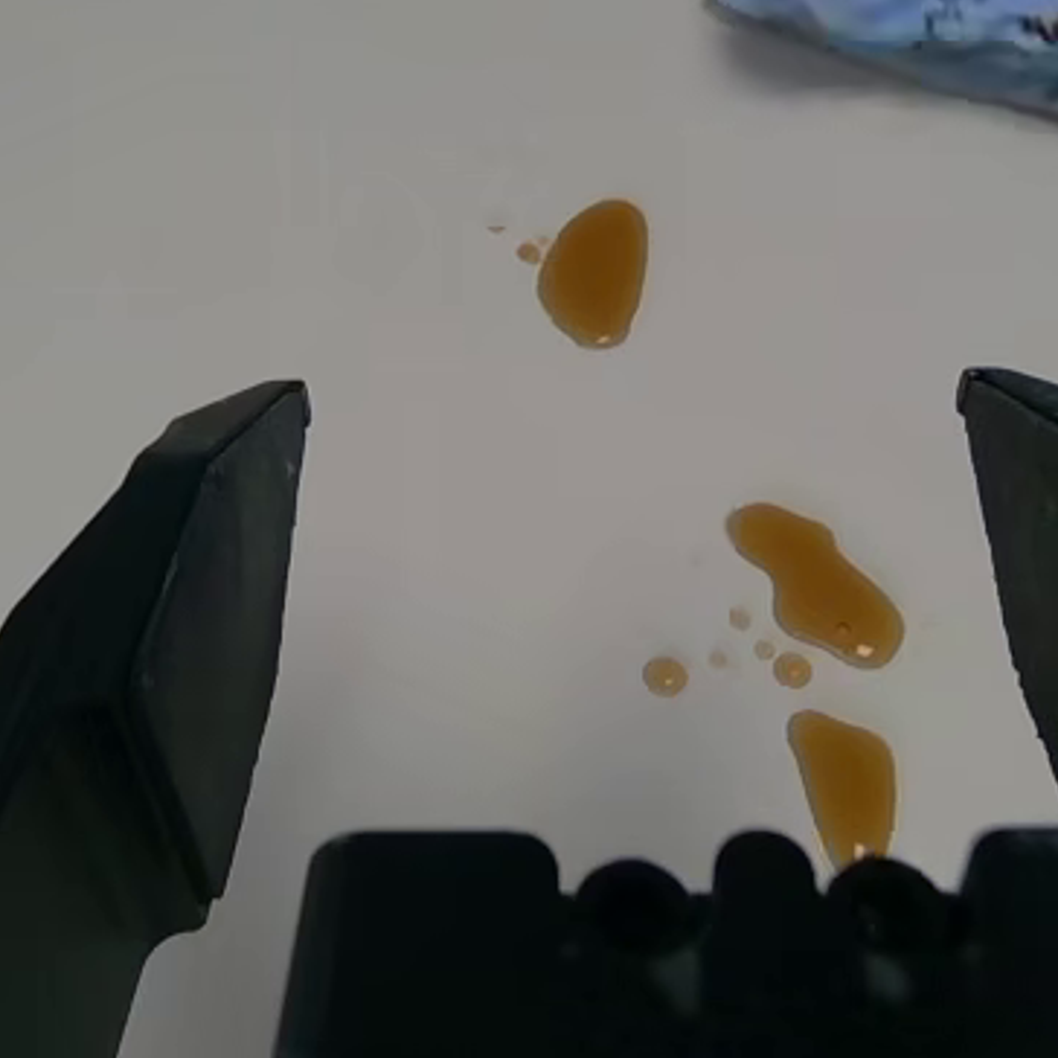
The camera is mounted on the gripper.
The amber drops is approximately 3.0 cm in width.
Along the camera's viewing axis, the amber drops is 33.3 cm out.
